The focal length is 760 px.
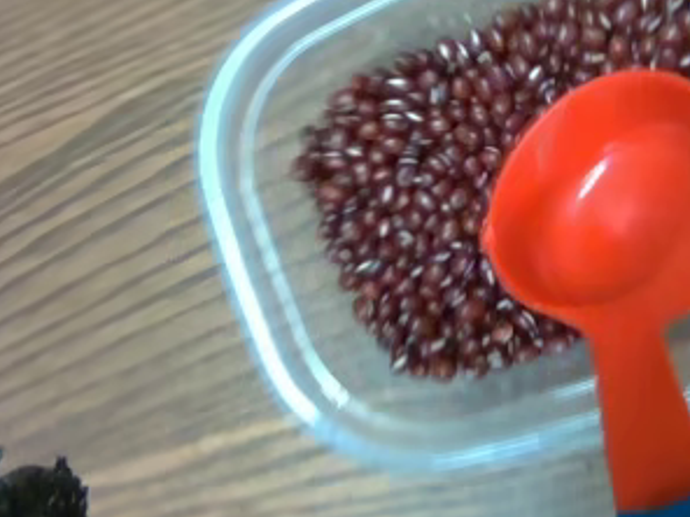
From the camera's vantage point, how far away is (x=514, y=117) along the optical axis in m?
0.201

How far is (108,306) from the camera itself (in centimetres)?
27.9

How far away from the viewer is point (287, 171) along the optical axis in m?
0.204

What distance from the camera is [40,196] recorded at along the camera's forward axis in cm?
28.8

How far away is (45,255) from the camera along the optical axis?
0.944 feet

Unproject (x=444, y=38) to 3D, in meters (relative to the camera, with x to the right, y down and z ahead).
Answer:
(0.027, -0.060, 0.203)

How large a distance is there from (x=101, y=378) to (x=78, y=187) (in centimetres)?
6.8

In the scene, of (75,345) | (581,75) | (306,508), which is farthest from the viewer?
(75,345)

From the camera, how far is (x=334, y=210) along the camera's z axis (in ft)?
0.691

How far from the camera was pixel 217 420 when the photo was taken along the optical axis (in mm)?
266

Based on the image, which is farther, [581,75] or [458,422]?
[581,75]

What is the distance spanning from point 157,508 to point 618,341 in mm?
186

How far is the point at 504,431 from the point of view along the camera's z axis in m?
0.161

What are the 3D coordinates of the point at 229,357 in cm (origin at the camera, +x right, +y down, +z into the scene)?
(-3.8, 3.3, 26.4)

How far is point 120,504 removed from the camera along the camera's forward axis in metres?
0.279

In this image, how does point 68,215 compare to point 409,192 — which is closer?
point 409,192

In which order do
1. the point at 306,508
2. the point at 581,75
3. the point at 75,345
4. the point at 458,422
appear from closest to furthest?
the point at 458,422, the point at 581,75, the point at 306,508, the point at 75,345

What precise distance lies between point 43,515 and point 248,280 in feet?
0.298

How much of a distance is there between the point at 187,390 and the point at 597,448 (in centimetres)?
13.8

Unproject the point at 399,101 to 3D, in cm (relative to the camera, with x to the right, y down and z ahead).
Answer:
(1.6, -4.4, 20.8)

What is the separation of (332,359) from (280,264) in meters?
0.026

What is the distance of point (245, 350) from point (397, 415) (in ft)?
0.306

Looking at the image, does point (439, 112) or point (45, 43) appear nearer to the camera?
point (439, 112)
